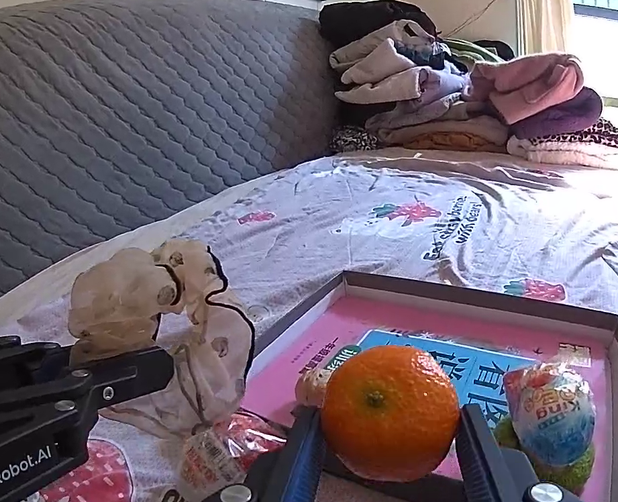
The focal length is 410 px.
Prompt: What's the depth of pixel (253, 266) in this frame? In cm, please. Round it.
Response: Around 57 cm.

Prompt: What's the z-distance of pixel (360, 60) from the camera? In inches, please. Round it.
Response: 54 in, roughly.

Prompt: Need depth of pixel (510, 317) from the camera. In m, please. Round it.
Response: Approximately 0.36 m.

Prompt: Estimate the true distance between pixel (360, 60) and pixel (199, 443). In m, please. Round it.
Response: Roughly 1.41 m.

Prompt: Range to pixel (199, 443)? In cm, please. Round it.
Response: Its depth is about 22 cm.

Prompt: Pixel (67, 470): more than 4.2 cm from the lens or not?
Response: yep

